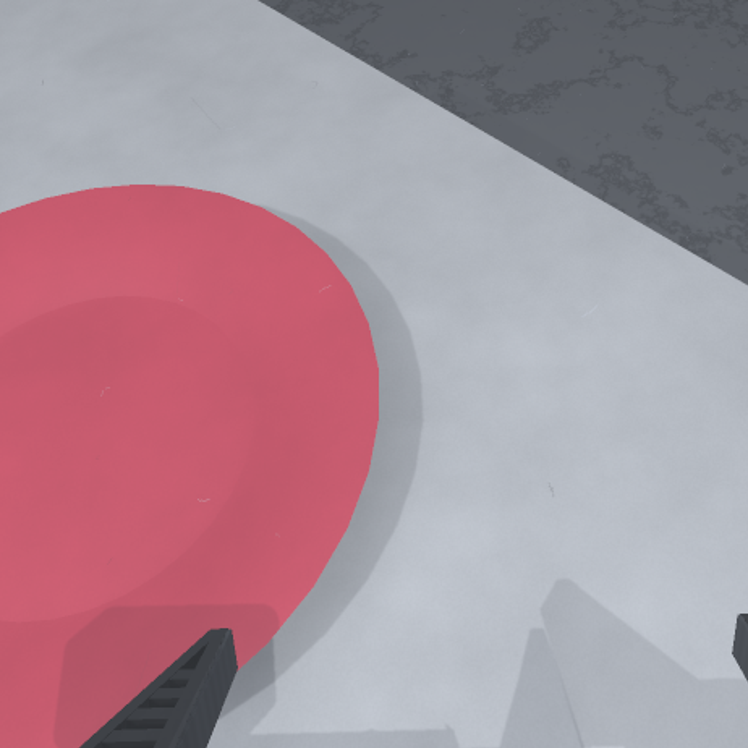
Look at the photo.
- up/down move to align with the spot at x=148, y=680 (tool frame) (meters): down 0.058
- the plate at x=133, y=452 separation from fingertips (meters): 0.170
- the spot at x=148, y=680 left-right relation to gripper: left
